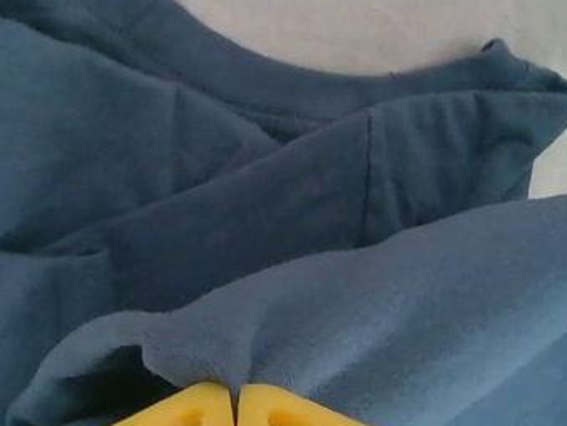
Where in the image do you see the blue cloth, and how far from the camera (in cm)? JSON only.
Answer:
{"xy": [206, 207], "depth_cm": 20.5}

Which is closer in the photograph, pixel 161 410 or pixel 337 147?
pixel 161 410

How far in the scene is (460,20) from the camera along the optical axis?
25.3 cm

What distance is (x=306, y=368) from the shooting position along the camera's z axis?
125 millimetres

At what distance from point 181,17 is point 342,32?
2.39 inches

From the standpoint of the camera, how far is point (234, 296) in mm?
135

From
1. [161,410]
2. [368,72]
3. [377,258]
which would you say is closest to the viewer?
[161,410]

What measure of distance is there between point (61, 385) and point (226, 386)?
2.46 inches

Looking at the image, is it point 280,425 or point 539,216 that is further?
point 539,216

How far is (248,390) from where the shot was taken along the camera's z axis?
88mm

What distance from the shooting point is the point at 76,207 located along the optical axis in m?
0.18

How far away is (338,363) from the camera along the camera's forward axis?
132mm

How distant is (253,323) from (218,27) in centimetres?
10.7

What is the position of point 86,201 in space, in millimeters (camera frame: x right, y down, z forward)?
(-57, -3, 186)

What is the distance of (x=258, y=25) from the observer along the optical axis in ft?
0.67

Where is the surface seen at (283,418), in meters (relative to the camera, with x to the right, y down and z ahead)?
(0.000, 0.025, 0.083)

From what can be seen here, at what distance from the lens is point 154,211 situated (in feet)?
0.65

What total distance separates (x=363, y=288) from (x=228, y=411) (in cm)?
7.1
